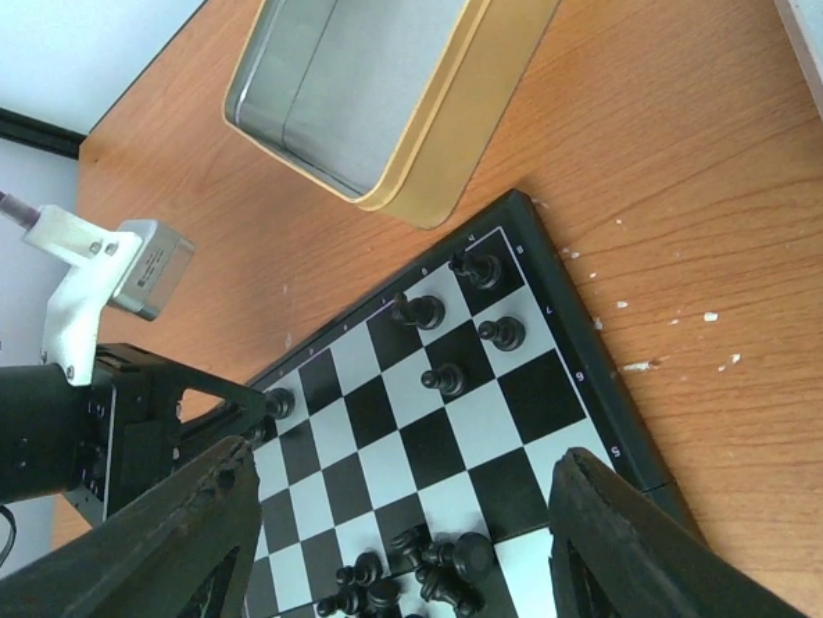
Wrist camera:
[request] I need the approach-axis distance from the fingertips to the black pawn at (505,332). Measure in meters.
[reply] about 0.133 meters
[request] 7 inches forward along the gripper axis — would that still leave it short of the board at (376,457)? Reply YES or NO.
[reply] NO
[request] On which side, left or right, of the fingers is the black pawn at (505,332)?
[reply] right
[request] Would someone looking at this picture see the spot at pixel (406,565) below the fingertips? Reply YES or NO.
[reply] YES
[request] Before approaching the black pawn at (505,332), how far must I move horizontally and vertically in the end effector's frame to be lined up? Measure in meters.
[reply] 0.042 meters right / 0.058 meters down
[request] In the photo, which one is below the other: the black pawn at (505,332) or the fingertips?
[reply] the fingertips
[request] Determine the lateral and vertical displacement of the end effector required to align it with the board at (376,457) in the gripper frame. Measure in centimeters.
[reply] 1.7 centimeters left / 14.0 centimeters down
